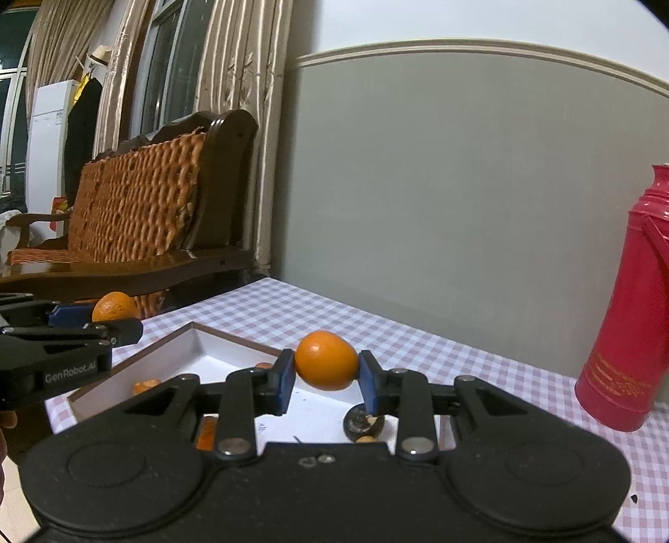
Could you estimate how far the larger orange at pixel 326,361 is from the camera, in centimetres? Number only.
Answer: 12.9
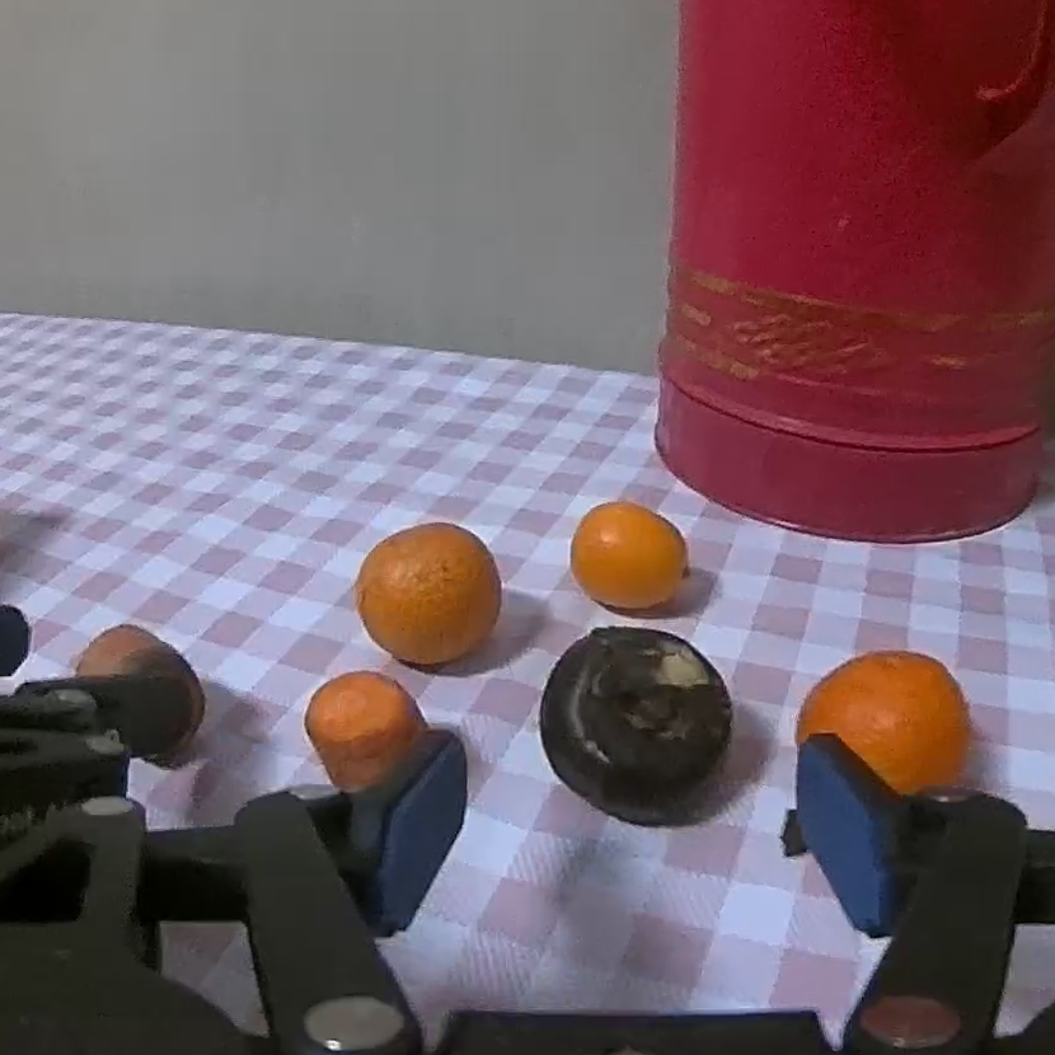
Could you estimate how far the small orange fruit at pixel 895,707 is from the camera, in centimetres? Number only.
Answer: 18.9
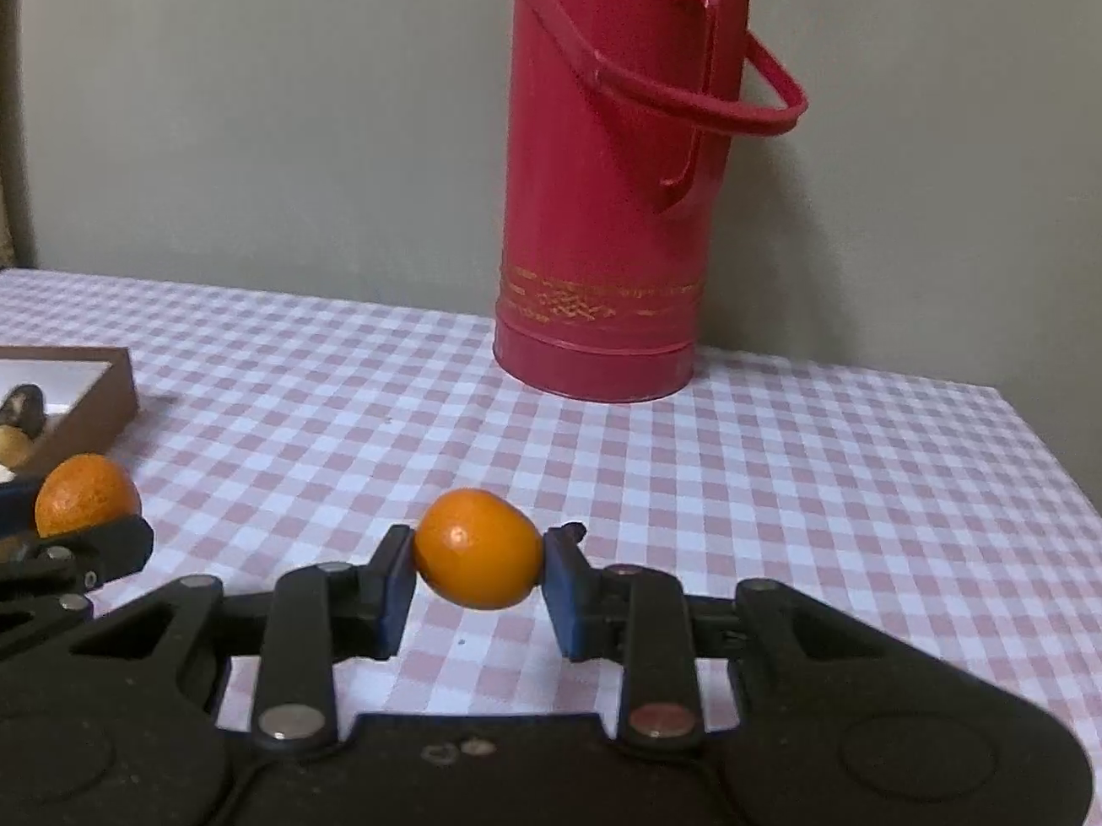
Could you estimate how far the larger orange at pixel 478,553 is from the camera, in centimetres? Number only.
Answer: 12.8
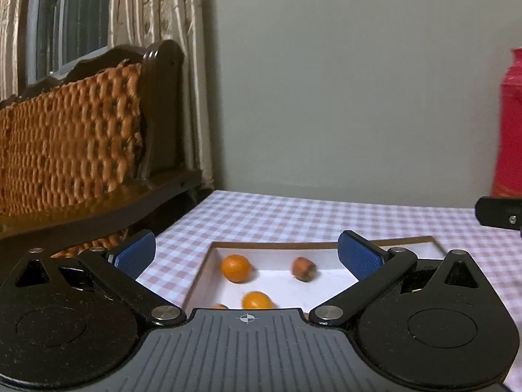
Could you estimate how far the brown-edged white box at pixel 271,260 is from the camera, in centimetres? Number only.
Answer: 36.8
